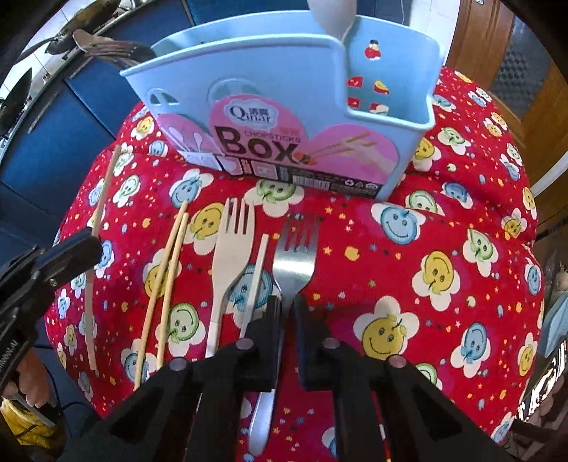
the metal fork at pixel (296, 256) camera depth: 128 mm.
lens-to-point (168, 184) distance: 167 mm.
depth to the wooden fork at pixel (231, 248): 135 mm.
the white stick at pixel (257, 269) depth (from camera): 130 mm.
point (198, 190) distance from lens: 158 mm.
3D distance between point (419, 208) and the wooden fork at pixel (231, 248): 145 mm.
